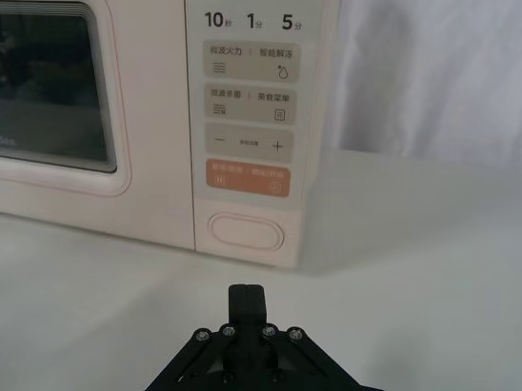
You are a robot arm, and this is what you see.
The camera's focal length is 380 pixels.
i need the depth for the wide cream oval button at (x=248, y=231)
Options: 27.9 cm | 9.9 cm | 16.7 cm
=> 27.9 cm
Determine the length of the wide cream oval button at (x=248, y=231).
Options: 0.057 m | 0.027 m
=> 0.057 m
